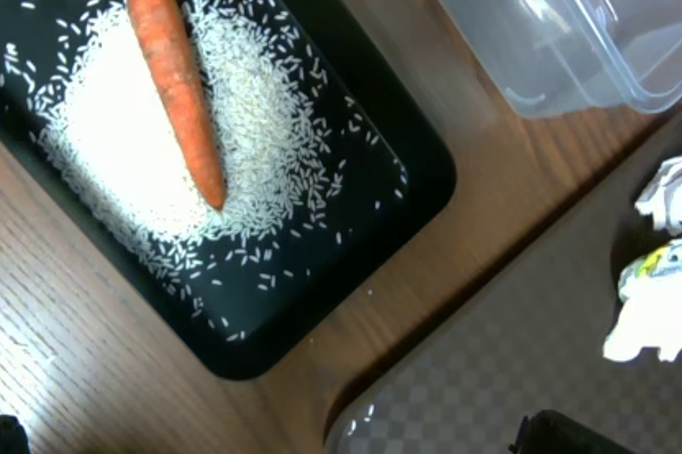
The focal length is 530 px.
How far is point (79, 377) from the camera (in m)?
0.307
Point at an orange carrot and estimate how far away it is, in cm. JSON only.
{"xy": [156, 17], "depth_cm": 27.9}
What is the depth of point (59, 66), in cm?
29.1
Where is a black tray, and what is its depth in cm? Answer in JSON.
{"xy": [404, 163], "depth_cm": 34.2}
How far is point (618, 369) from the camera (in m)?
0.395
